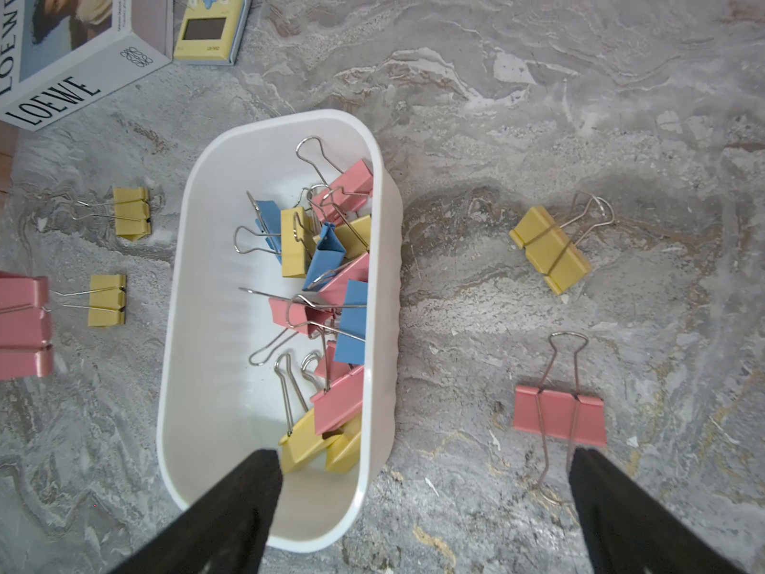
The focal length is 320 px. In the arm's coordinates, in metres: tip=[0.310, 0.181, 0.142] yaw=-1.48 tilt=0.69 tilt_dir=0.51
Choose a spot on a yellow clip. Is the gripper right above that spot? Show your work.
Yellow clip: pixel (342, 457)
Spot straight below the gripper: (491, 393)
Gap right in the picture ≈ -0.100 m
Gap up in the picture ≈ -0.042 m
Picture right, in the arm's axes = (cos(yaw), sin(yaw)) = (cos(-1.48), sin(-1.48)) = (0.091, -0.996)
Picture up, in the arm's axes = (-sin(yaw), cos(yaw)) = (0.996, 0.091)
Move = gap right * picture right + gap up * picture up = -0.100 * (0.091, -0.996) + (-0.042) * (0.996, 0.091) = (-0.051, 0.096) m
New position = tip + move = (0.310, 0.181) + (-0.051, 0.096) = (0.259, 0.277) m
Length of the move = sqrt((-0.051)^2 + 0.096^2) = 0.109 m
Lined up (within 0.02 m)? 0.109 >= 0.02, so no
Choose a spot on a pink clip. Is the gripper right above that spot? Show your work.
Pink clip: pixel (336, 403)
Spot straight below the gripper: (491, 393)
Gap right in the picture ≈ -0.100 m
Gap up in the picture ≈ -0.006 m
Picture right, in the arm's axes = (cos(yaw), sin(yaw)) = (cos(-1.48), sin(-1.48)) = (0.091, -0.996)
Picture up, in the arm's axes = (-sin(yaw), cos(yaw)) = (0.996, 0.091)
Move = gap right * picture right + gap up * picture up = -0.100 * (0.091, -0.996) + (-0.006) * (0.996, 0.091) = (-0.015, 0.099) m
New position = tip + move = (0.310, 0.181) + (-0.015, 0.099) = (0.295, 0.280) m
Length of the move = sqrt((-0.015)^2 + 0.099^2) = 0.100 m
Lined up (within 0.02 m)? 0.100 >= 0.02, so no
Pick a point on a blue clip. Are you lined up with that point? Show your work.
Blue clip: pixel (329, 249)
Spot straight below the gripper: (491, 393)
Gap right in the picture ≈ -0.108 m
Gap up in the picture ≈ 0.093 m
Picture right, in the arm's axes = (cos(yaw), sin(yaw)) = (cos(-1.48), sin(-1.48)) = (0.091, -0.996)
Picture up, in the arm's axes = (-sin(yaw), cos(yaw)) = (0.996, 0.091)
Move = gap right * picture right + gap up * picture up = -0.108 * (0.091, -0.996) + 0.093 * (0.996, 0.091) = (0.083, 0.116) m
New position = tip + move = (0.310, 0.181) + (0.083, 0.116) = (0.393, 0.297) m
Length of the move = sqrt(0.083^2 + 0.116^2) = 0.143 m
Lined up (within 0.02 m)? 0.143 >= 0.02, so no
